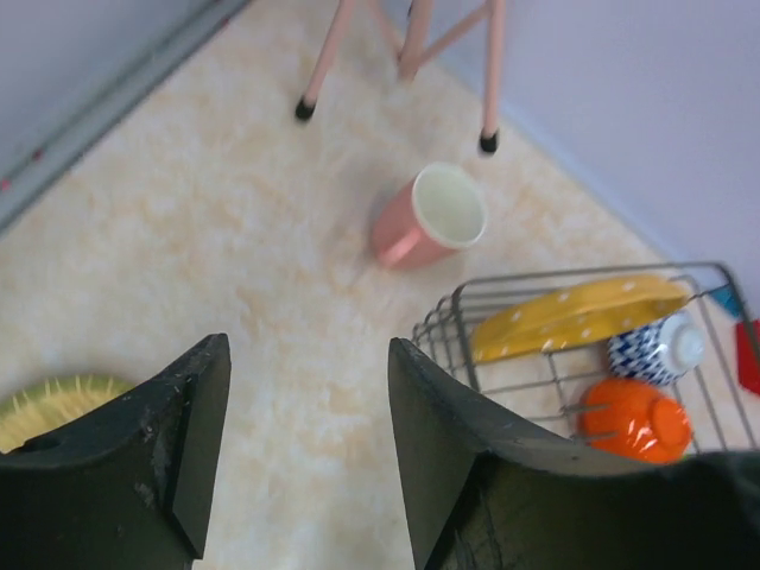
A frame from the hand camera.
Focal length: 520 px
Which side edge of the frame is the woven-look yellow plate @ column 591, row 305 farthest from: left or right?
left
In a sideways sweep starting at the far right edge of the camera view, does the gripper line up with the pink mug before or after its current spot?
before
